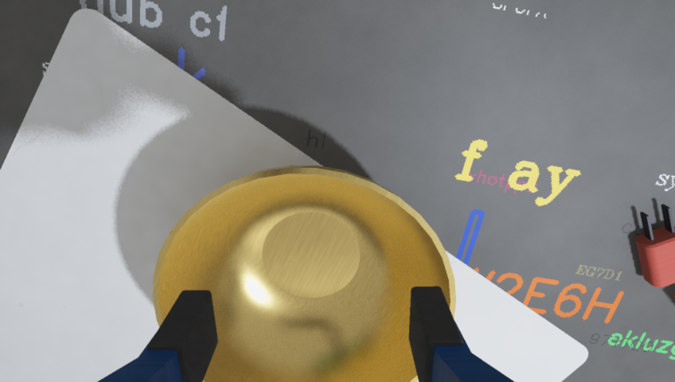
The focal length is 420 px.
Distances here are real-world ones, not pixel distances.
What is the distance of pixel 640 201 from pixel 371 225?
0.170 metres

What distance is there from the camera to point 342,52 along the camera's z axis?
0.763ft

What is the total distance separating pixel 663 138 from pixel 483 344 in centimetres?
17.5

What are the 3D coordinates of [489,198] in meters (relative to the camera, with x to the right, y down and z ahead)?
(0.095, 0.005, 0.264)

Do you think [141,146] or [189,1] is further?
[141,146]

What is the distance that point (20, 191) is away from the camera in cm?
26.2

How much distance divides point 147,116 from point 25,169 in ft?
0.281

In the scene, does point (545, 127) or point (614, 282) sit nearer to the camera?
point (545, 127)

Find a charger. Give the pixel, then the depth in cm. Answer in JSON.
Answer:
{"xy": [657, 250], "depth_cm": 26.0}

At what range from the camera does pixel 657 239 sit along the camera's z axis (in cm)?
26.3

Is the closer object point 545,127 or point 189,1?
point 189,1

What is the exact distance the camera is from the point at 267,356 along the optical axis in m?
0.271

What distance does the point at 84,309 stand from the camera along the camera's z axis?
0.294 m

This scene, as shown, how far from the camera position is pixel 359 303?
281mm

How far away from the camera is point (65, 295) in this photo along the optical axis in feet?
0.951

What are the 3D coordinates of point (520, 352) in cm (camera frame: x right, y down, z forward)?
(13.3, 11.7, 30.8)

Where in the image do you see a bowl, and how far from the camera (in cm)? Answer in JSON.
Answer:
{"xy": [305, 275], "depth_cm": 27.9}

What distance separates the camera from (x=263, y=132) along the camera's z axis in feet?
0.814

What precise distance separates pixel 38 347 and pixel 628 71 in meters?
0.425
